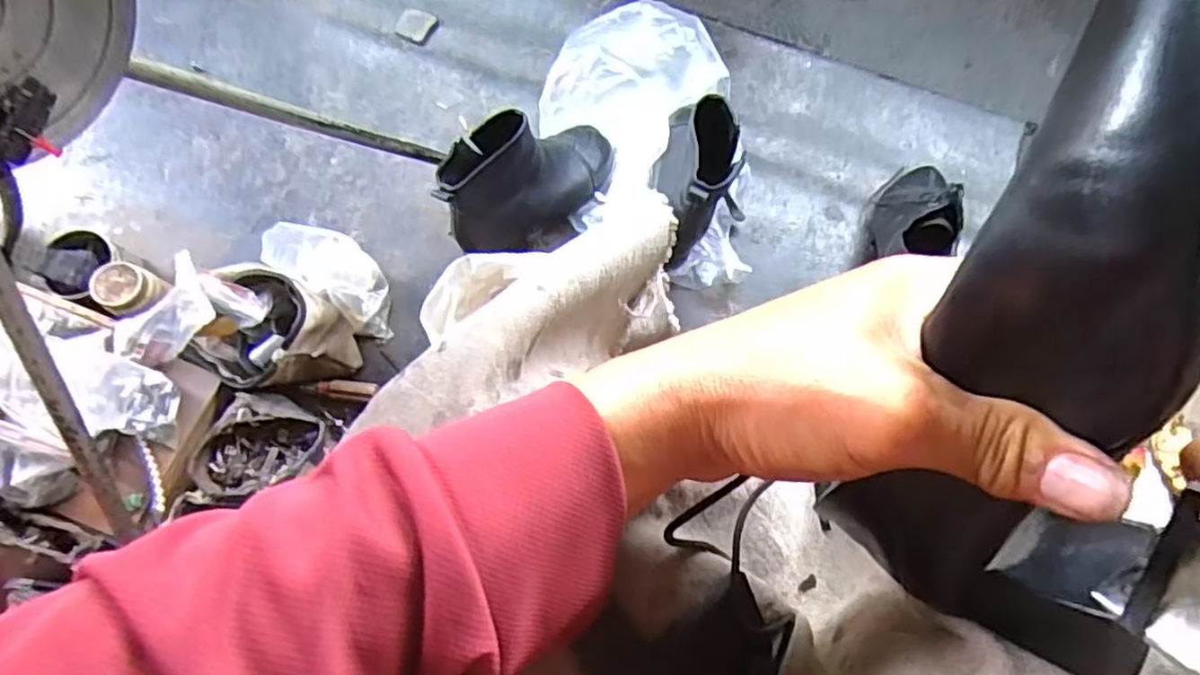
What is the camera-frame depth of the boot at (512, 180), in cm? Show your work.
Opposite edges: (435, 173), (611, 173)
Real span across the view: about 18.0 cm
Span in pixels = 611 - 435 = 176 px
Focal length: about 680 px
Distance = focal length * real span / span in pixels = 680 * 18.0 / 176 = 69.5 cm
